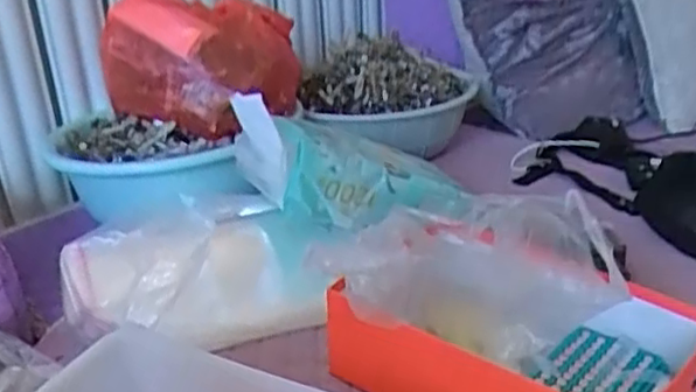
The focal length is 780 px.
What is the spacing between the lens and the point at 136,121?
1.066 meters

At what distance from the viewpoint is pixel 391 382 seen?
2.346 ft

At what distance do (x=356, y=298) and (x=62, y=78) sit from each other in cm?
72.1

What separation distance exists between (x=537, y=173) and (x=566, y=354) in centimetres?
46.1

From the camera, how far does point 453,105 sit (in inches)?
45.19

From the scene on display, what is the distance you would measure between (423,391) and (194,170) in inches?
17.03

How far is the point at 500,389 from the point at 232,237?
1.294 ft

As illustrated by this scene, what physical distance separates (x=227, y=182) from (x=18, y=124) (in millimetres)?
394

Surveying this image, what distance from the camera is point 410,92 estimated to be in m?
1.171

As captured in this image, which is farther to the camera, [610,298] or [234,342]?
[234,342]

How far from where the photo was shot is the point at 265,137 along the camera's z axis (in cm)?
85.0

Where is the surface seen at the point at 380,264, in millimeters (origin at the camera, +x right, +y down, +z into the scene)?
(26, 55, 626)

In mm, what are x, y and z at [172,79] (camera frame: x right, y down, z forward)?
(-227, -149, 1023)

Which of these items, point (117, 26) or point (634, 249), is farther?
point (117, 26)

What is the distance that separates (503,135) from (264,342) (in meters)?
0.706

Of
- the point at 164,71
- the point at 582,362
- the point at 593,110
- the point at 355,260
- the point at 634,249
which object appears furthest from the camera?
the point at 593,110

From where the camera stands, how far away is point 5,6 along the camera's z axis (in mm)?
1096

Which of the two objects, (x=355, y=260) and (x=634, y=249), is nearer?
(x=355, y=260)

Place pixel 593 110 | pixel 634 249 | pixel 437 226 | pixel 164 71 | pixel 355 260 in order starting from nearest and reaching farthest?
pixel 355 260
pixel 437 226
pixel 634 249
pixel 164 71
pixel 593 110

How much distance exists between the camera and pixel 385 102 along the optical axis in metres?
1.164

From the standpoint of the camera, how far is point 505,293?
0.701 meters

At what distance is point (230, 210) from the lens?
0.905 meters

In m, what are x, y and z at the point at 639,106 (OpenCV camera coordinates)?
(0.476, -0.146, 1.275)
